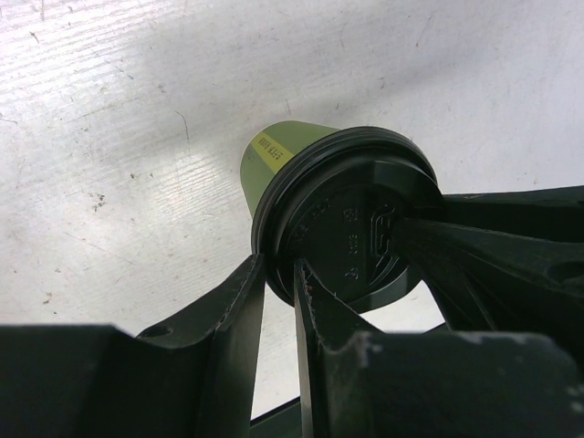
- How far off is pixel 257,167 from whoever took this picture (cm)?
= 20.2
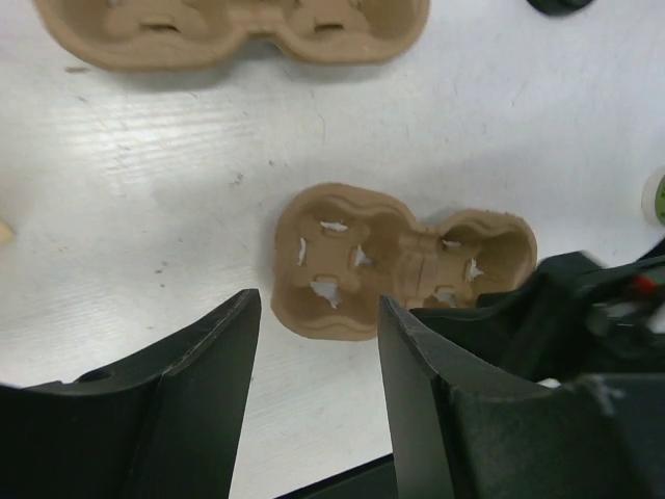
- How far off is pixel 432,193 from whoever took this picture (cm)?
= 33.4
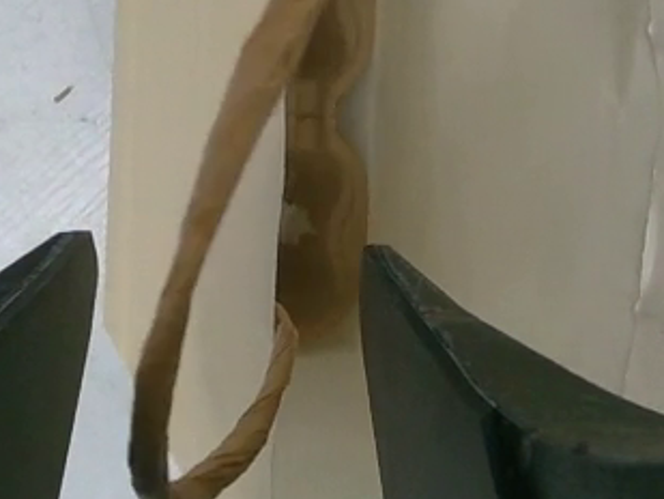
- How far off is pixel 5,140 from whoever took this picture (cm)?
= 42.4
